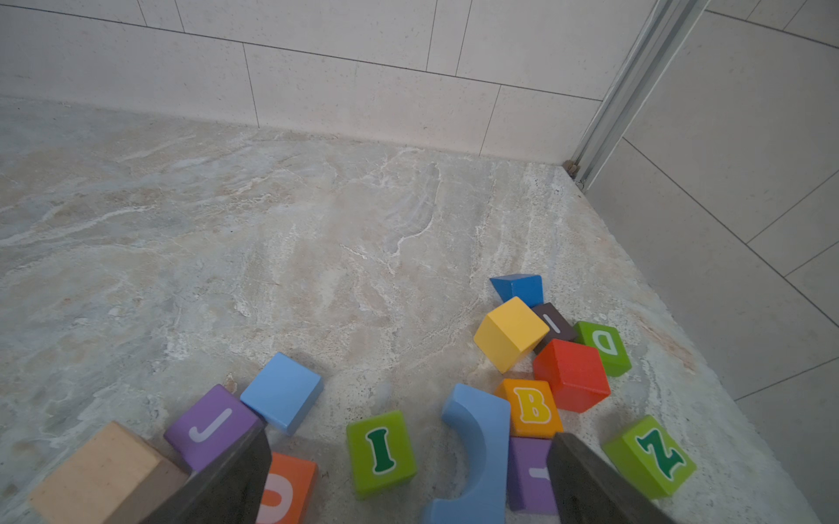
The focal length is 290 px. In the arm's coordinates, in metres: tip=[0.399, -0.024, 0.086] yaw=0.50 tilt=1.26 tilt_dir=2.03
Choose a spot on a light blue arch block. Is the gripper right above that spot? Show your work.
Light blue arch block: pixel (476, 411)
Spot straight below the gripper: (391, 487)
Error right in the image ≈ 0.040 m
Error up in the image ≈ 0.029 m
Image right, in the arm's axes = (cos(yaw), sin(yaw)) = (cos(0.50), sin(0.50)) = (0.878, 0.479)
Image up, in the arm's axes = (-sin(yaw), cos(yaw)) = (-0.479, 0.878)
Move = error right × image right + error up × image up = 0.040 × (0.878, 0.479) + 0.029 × (-0.479, 0.878) = (0.021, 0.045) m
New position = tip + move = (0.399, -0.024) + (0.021, 0.045) = (0.420, 0.021) m
Length of the move = √(0.021² + 0.045²) = 0.050 m
Lined up (within 0.02 m)? 0.050 ≥ 0.02, so no
